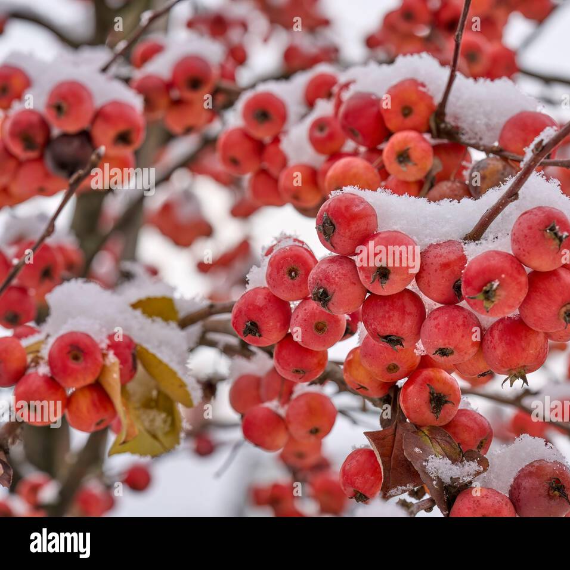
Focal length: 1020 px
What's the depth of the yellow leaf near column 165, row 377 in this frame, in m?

around 0.368 m

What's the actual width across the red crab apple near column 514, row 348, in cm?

around 1.8 cm

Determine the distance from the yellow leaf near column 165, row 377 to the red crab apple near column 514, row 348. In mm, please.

around 144 mm

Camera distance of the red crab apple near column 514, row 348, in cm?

around 28.2 cm

